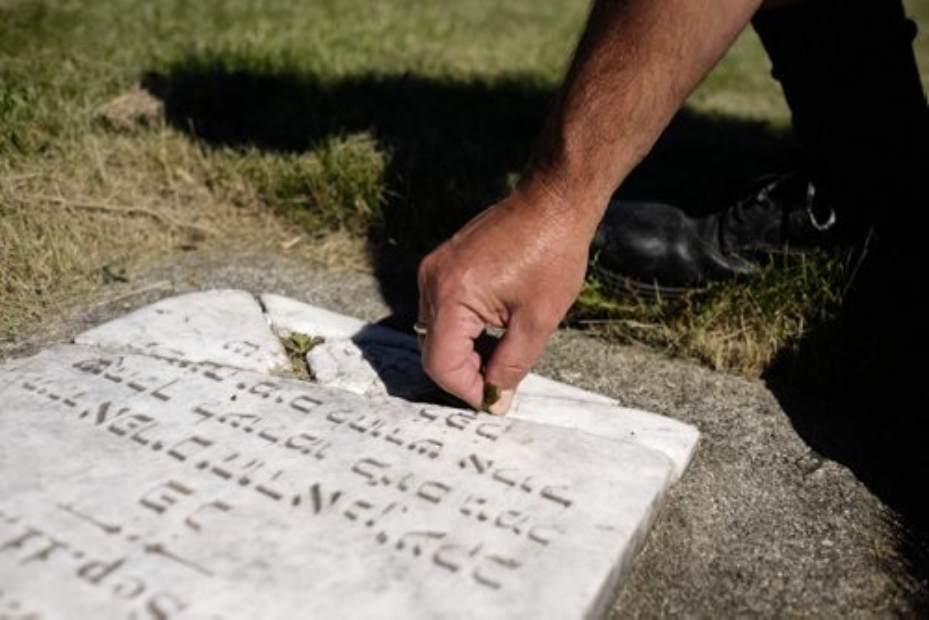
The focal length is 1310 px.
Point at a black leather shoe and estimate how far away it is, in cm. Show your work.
Pixel: (706, 238)
Endpoints: (591, 262), (835, 214)
Apparent size = √((835 - 591)² + (262 - 214)²) = 249 px
Physical size ≈ 24.0 cm
Distance from the camera = focal length · physical size / apparent size = 1310 · 24.0 / 249 = 126.3 cm
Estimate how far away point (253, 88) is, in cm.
168.8
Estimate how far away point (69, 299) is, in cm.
120.9
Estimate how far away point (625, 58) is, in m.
0.959
